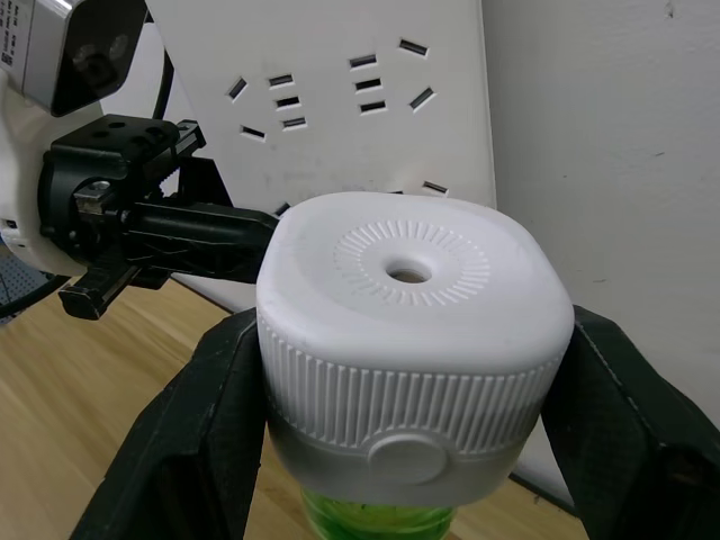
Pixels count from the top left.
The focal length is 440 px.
Query: I want to know how far the spot at pixel column 348, row 403 is from the spot at pixel column 45, row 377. In metres, please. Round it.
Result: 0.54
Query: Compute the depth difference, the spot at pixel column 38, row 54 minus the spot at pixel column 291, row 257. In metres, please. Round it.
Result: 0.05
Query: camera to the spot at pixel column 412, row 460 distance pls
In metres, please. Round it.
Result: 0.07
Query: depth from camera for the spot at pixel column 271, row 350
In metres, please. Round it.
Result: 0.07
Query: distance from camera to the spot at pixel column 45, row 377, in metres? Round it.
Result: 0.47
Query: How far does the spot at pixel column 348, row 403 lie from the point of view of this shot, in metres? Round it.
Result: 0.07
Query: depth from camera for the spot at pixel column 359, row 423
In metres, please. Round it.
Result: 0.07
